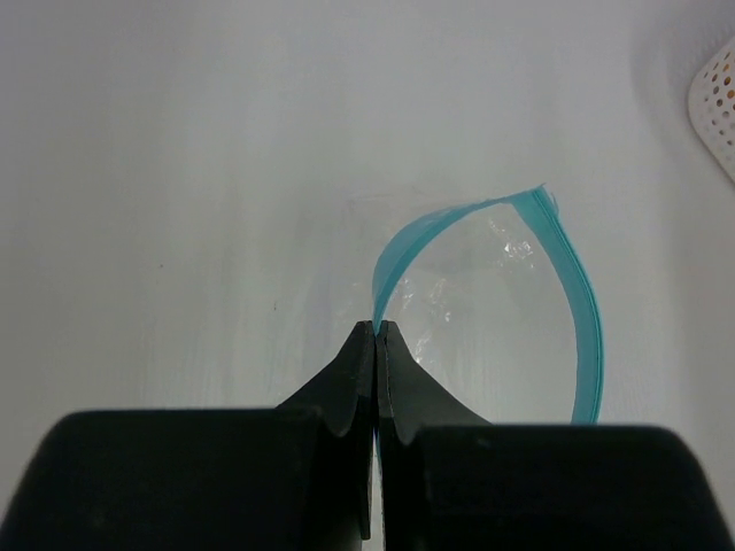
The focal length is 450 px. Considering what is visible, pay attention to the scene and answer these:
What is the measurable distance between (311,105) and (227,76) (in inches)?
2.72

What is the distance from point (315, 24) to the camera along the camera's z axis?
1.223 ft

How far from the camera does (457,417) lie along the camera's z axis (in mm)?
34

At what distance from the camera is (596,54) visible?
414 millimetres

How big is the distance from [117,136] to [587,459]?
0.38 m

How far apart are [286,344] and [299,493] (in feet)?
0.98

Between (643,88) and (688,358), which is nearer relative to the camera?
(688,358)

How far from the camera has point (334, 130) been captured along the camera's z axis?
1.178 feet

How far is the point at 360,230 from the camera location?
13.73 inches

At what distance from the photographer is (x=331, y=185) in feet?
1.15

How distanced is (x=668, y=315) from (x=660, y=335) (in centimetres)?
2.0

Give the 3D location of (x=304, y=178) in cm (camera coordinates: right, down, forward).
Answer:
(-5.3, -7.6, 34.8)

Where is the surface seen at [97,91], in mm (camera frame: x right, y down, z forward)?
(-208, -139, 334)

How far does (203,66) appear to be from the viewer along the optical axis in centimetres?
35.1

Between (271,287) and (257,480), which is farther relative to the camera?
(271,287)

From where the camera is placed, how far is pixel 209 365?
315mm

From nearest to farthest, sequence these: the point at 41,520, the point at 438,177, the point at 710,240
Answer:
the point at 41,520
the point at 438,177
the point at 710,240

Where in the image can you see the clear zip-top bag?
[494, 310]
